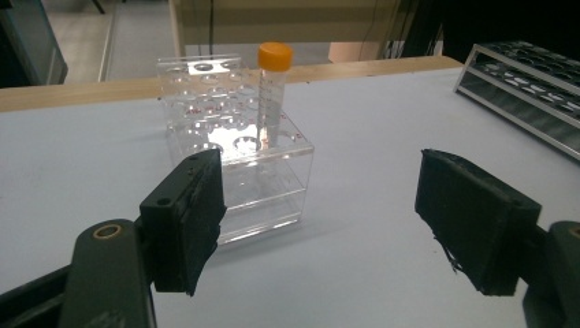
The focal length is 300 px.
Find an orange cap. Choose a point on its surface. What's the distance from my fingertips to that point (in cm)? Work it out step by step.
Where the fingertips would meet: at (316, 169), depth ~ 11.2 cm
Orange cap: at (274, 53), depth ~ 17.2 cm
Ahead = object depth - fingertip depth = 17.2 - 11.2 = 6.0 cm
Right of the fingertips ~ -1.9 cm
Down from the fingertips ~ -6.6 cm
Distance = sqrt(ahead**2 + right**2 + down**2) = sqrt(6.0**2 + (-1.9)**2 + (-6.6)**2) = 9.1 cm
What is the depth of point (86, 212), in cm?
22.0
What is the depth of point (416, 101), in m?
0.417
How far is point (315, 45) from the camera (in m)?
2.484
